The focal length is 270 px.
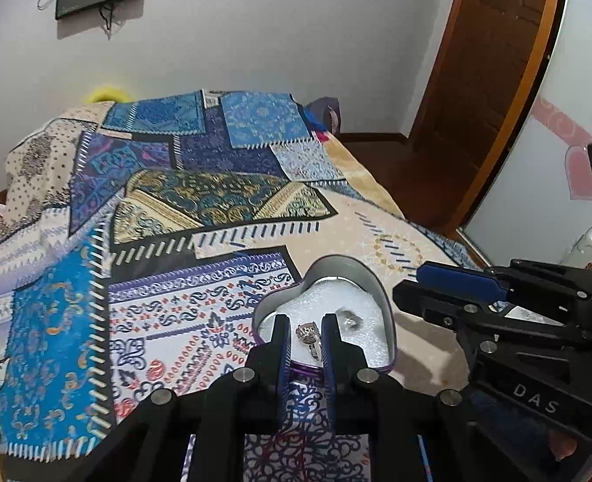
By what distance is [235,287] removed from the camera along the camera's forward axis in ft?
0.72

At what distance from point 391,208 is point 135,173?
18.14 inches

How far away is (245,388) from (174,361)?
130 mm

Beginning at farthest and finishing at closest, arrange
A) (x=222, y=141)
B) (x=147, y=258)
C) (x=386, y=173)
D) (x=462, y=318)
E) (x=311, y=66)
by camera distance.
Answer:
(x=386, y=173), (x=311, y=66), (x=222, y=141), (x=147, y=258), (x=462, y=318)

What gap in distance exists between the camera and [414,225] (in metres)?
0.32

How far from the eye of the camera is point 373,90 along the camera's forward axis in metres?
1.61

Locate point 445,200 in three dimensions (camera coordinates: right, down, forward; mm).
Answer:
(979, -275, 1577)

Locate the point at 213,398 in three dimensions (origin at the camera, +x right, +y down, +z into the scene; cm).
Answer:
(-2.4, 4.4, 6.5)

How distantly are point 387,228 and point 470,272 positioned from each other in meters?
0.16

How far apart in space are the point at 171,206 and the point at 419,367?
0.27 meters

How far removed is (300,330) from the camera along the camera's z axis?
0.580 feet

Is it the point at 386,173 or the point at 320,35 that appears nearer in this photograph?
the point at 320,35

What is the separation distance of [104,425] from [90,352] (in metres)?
0.06

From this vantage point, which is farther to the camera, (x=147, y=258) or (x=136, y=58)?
(x=136, y=58)

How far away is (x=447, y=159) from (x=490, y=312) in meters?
1.99

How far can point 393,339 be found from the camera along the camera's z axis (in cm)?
16.0

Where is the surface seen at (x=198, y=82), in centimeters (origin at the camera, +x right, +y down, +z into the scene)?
(-48.1, -77.2, 110.0)

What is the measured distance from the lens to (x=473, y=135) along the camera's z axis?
4.707 ft

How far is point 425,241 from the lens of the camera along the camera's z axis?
28.4cm

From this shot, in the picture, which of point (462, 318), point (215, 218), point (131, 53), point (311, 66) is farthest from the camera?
point (311, 66)

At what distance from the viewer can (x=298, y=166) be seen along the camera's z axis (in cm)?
55.0

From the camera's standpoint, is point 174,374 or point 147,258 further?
point 147,258

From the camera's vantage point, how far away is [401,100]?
178.2 centimetres
